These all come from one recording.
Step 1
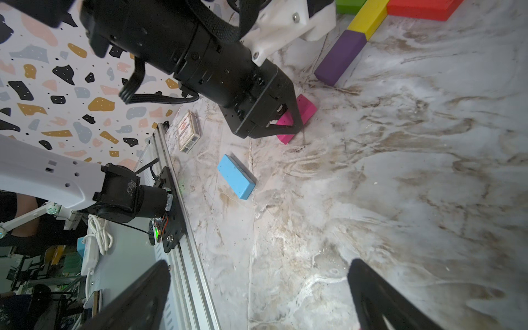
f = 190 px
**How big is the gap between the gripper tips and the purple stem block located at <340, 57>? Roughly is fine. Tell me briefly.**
0.24 meters from the fingertips.

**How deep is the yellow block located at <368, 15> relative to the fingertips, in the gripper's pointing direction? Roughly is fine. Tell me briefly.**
0.21 meters forward.

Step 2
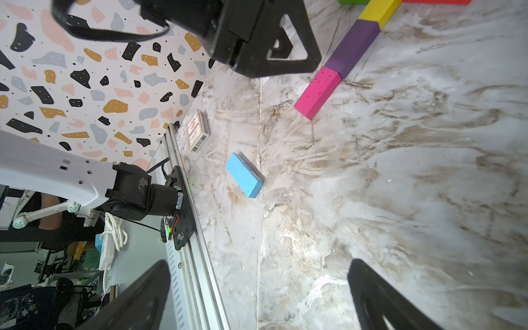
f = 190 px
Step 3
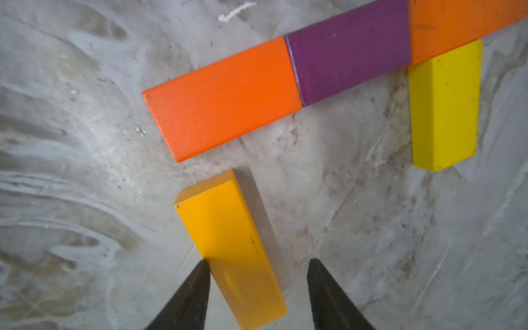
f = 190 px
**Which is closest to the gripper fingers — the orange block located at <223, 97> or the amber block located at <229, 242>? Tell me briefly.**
The amber block is closer.

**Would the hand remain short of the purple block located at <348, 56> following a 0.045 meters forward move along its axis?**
No.

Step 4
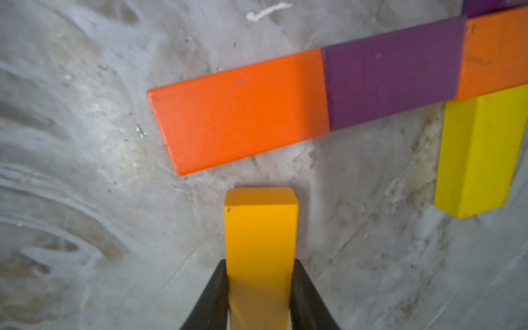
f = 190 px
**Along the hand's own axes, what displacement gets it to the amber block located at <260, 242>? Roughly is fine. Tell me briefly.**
0.00 meters left, 0.03 meters up and 0.01 meters back to get there.

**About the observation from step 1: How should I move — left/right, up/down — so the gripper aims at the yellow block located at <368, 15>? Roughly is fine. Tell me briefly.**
Roughly 0.13 meters right and 0.14 meters up.

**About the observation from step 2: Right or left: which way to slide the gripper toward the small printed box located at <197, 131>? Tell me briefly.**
From what I can see, left.

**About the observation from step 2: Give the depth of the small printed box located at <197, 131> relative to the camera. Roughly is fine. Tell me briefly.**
0.43 meters, roughly.

